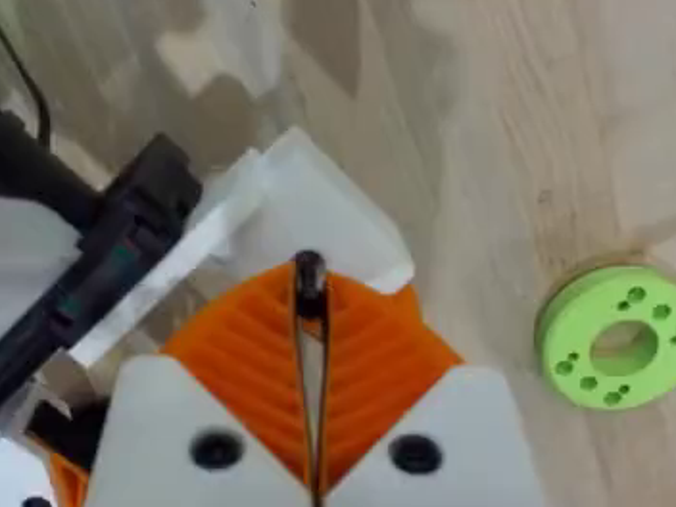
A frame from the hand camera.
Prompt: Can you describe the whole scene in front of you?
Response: My gripper's two fingers reach in from the bottom over a pale, wood-grained surface, with a small dark item at their tips. A white object lies just beyond the fingers, with black equipment on the left and a green ring on the right. The image is somewhat blurry.

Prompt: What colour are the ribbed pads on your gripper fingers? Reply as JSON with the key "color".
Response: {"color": "orange"}

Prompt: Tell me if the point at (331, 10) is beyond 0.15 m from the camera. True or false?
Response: True.

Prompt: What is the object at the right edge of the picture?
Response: It is a light green ring-shaped disc with a large central hole and several smaller holes around it.

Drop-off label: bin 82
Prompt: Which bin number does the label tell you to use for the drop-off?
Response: The label says to use bin 82.

